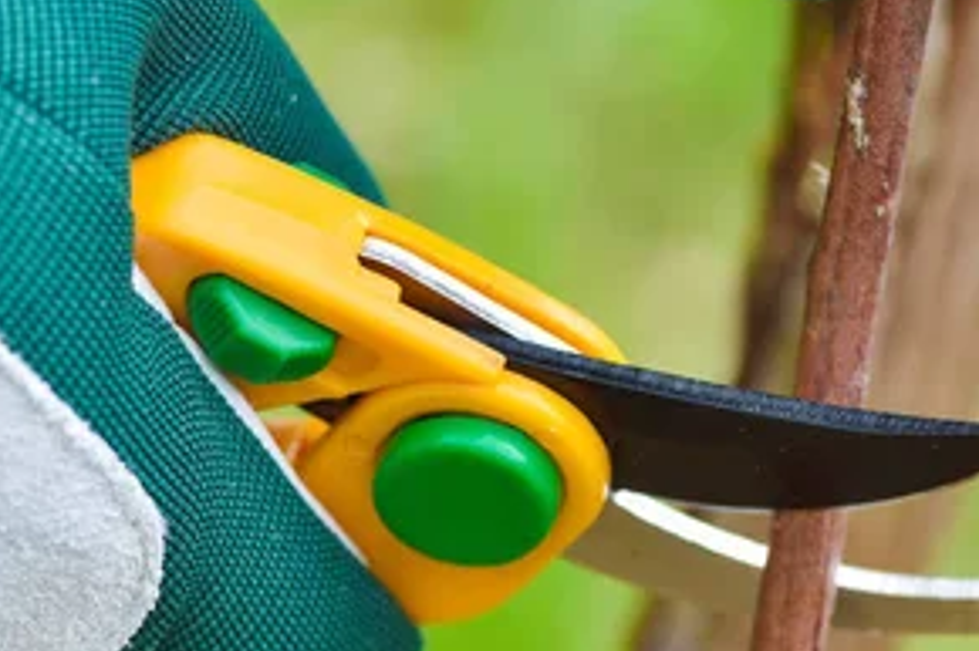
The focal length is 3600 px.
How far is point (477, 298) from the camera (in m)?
0.420
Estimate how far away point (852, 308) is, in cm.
43.3
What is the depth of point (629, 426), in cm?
42.3
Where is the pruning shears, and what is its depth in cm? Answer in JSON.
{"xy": [518, 413], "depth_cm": 41.4}
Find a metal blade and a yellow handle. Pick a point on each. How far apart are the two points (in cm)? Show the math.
Metal blade: at (713, 416), depth ~ 41.8 cm
Yellow handle: at (373, 345), depth ~ 41.2 cm
Difference in the image plane ~ 4.0 cm
Depth difference = 41.8 - 41.2 = 0.6 cm
Distance = sqrt(difference in the image plane**2 + depth difference**2) = sqrt(4.0**2 + 0.6**2) = 4.0 cm
